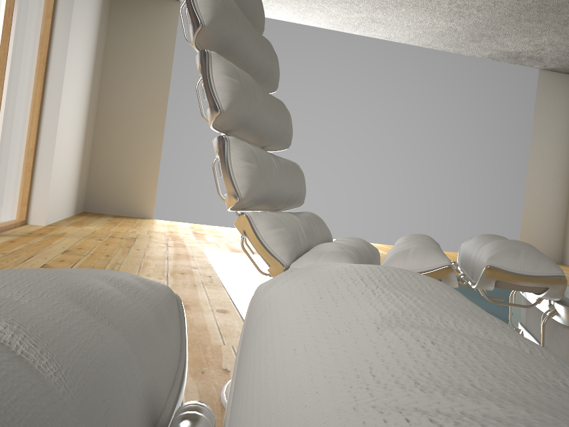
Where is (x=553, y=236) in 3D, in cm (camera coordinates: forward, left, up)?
(750, -348, -30)

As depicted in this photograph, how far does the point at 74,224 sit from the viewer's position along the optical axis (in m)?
4.67

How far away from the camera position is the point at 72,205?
547 centimetres

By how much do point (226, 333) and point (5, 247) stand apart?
1707 millimetres

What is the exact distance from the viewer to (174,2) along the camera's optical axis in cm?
637

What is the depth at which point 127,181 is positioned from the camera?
6.37m

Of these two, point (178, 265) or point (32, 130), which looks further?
point (32, 130)

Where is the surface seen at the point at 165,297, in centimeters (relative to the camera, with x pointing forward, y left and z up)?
(36, 7, -5)

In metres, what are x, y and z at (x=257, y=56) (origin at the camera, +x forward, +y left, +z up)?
(1.31, 0.06, 0.36)

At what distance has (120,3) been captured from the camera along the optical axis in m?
6.25

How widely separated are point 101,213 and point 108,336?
6.36 meters

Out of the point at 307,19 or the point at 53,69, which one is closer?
the point at 53,69

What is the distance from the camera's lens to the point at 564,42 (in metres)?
6.16

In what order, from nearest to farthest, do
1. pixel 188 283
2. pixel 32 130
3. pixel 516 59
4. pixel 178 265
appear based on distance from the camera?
pixel 188 283
pixel 178 265
pixel 32 130
pixel 516 59

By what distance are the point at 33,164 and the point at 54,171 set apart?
0.57ft

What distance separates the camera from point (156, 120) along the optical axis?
6.40 meters

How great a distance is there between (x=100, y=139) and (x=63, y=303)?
21.0ft

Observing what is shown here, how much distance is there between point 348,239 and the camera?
52.1 inches

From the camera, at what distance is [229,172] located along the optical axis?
3.32 ft

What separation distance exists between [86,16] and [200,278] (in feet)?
10.2

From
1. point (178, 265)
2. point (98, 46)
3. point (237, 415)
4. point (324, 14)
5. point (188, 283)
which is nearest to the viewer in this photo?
point (237, 415)

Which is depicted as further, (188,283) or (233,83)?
(188,283)

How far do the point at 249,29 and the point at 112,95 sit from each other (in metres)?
5.45
